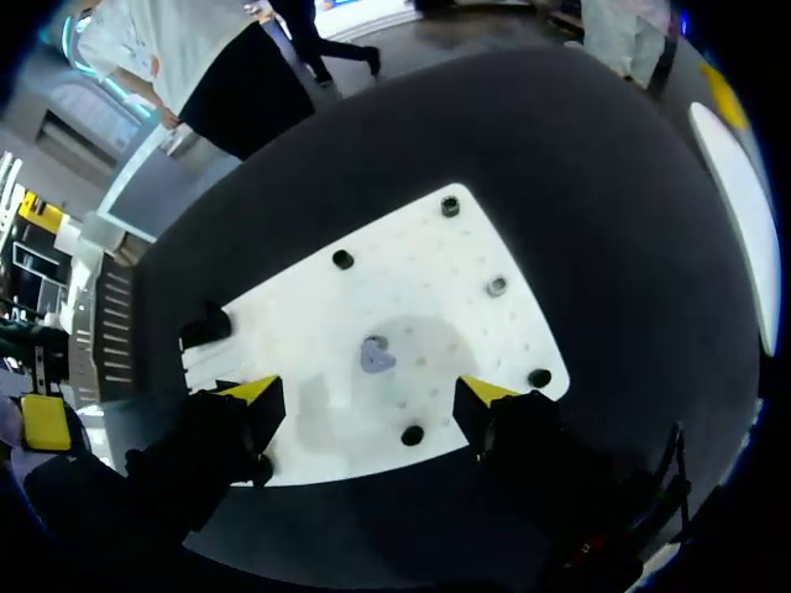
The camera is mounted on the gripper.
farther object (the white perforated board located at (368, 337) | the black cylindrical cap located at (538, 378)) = white perforated board
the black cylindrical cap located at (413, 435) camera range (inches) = 5
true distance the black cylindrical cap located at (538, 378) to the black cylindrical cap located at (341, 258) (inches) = 6
